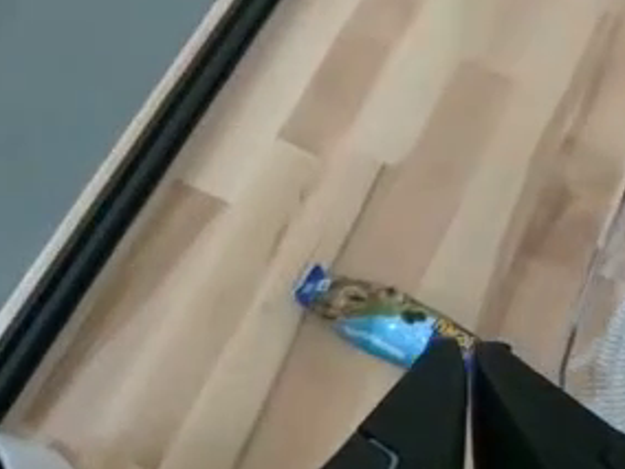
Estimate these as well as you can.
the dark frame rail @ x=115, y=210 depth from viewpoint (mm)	464
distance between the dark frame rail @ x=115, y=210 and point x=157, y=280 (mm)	52
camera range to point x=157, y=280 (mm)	454
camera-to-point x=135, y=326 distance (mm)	445
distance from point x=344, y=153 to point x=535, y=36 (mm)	161
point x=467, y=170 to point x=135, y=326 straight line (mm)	228
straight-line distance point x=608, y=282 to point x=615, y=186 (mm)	67
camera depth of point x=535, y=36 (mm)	488
